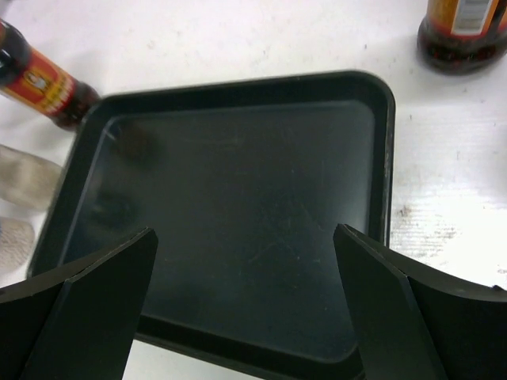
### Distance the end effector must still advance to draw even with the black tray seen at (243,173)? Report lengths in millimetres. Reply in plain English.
In the pointing direction, the distance still to close between the jaws and the black tray seen at (243,173) is 119 mm.

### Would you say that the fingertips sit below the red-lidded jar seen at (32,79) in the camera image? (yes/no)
Yes.

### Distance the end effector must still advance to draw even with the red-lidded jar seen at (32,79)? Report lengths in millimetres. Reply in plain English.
In the pointing direction, the distance still to close between the jaws and the red-lidded jar seen at (32,79) is 220 mm.

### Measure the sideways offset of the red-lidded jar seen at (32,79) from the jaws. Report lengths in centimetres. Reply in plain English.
To line the gripper up with the red-lidded jar seen at (32,79), it needs to move 23 cm to the left.

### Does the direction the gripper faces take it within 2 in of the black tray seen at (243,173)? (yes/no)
No.

